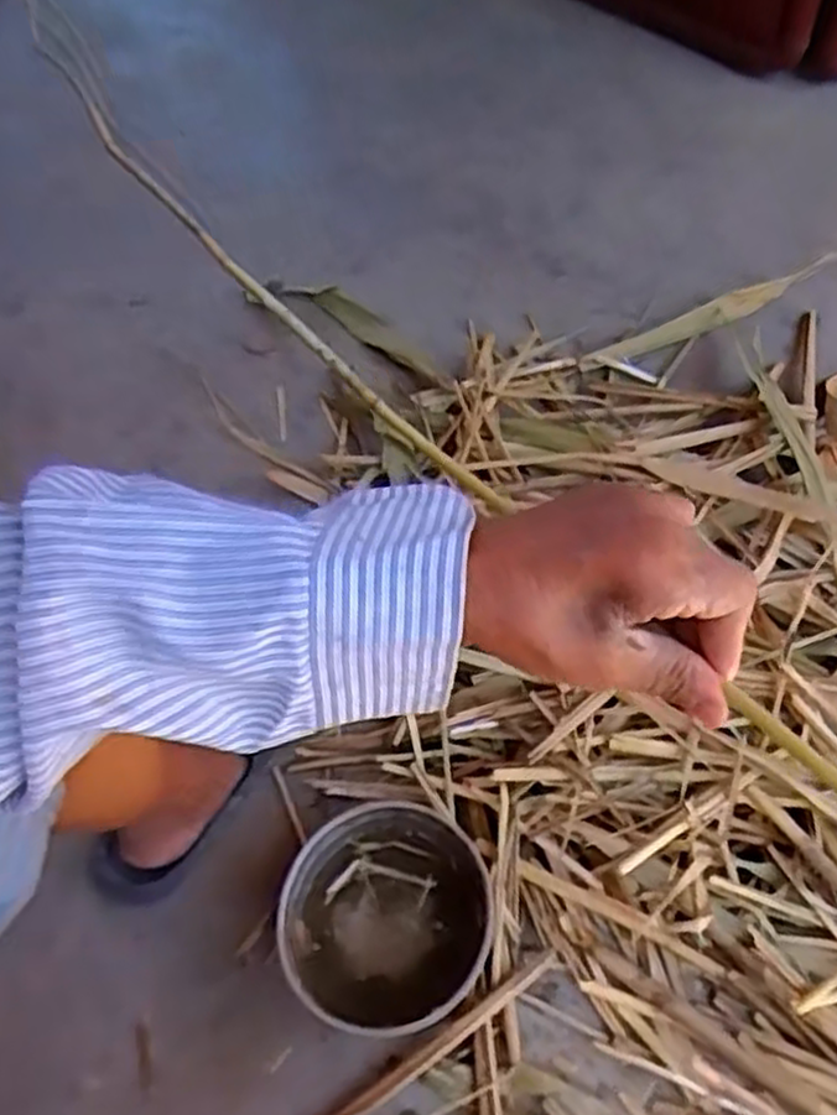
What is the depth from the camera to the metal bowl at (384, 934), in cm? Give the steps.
Edges: (384, 801), (384, 1038)
Actual span across the line of sight ~ 19.0 cm
Span in the image = 1038 - 801 = 237 px
Focal length ~ 900 px
Distance = focal length * actual span / span in the image = 900 * 19.0 / 237 = 72.2 cm
